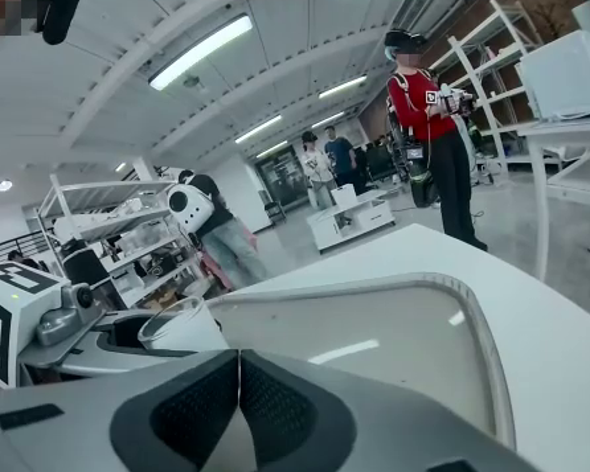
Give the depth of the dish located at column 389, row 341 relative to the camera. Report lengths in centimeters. approximately 13.6 centimeters
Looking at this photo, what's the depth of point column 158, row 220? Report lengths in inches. approximately 84.7 inches
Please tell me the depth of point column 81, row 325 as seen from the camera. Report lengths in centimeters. approximately 9.0 centimeters
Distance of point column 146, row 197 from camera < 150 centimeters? nope
